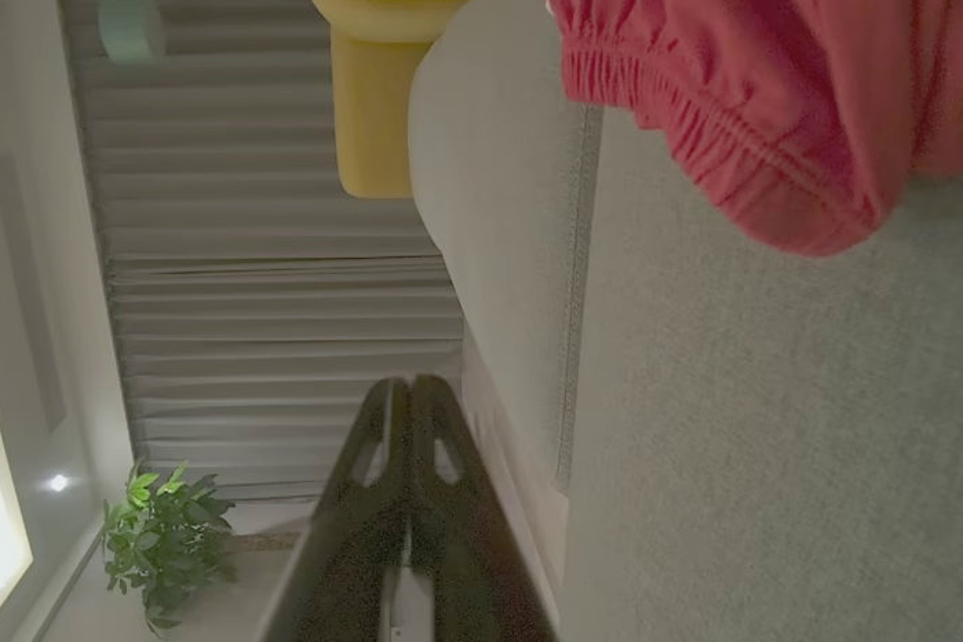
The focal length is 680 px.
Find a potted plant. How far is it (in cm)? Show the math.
Pixel: (166, 544)
Opposite edges: (109, 581), (217, 497)
Size in pixels = sqrt((217 - 109)^2 + (581 - 497)^2) = 137 px
Physical size: about 72.5 cm
Depth = focal length * physical size / size in pixels = 680 * 72.5 / 137 = 359.9 cm
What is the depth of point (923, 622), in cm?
14.9
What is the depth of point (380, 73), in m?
2.677
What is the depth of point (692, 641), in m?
0.253
